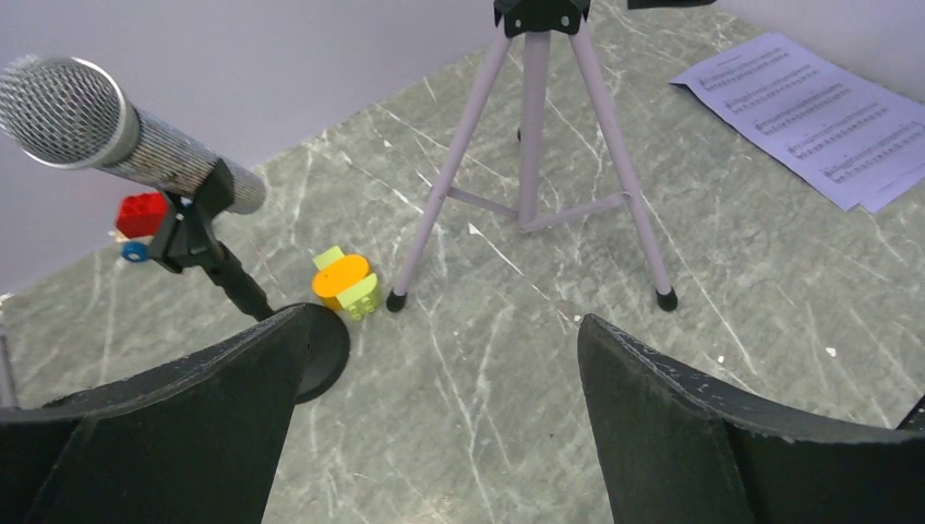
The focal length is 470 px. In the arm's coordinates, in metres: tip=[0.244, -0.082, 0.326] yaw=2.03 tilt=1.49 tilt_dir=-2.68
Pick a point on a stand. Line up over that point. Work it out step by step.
Stand: pixel (518, 22)
Where the gripper would land: (482, 491)
Gap right in the picture ≈ 0.040 m
Gap up in the picture ≈ 0.245 m
Picture right, in the arm's axes = (cos(yaw), sin(yaw)) = (cos(2.03), sin(2.03)) = (-0.443, 0.896)
Picture up, in the arm's axes = (-sin(yaw), cos(yaw)) = (-0.896, -0.443)
Move = gap right * picture right + gap up * picture up = 0.040 * (-0.443, 0.896) + 0.245 * (-0.896, -0.443) = (-0.237, -0.073) m
Target = tip + move = (0.244, -0.082) + (-0.237, -0.073) = (0.007, -0.155) m
Length of the move = sqrt((-0.237)^2 + (-0.073)^2) = 0.248 m
Lined up already (within 0.02 m)? 0.248 >= 0.02, so no
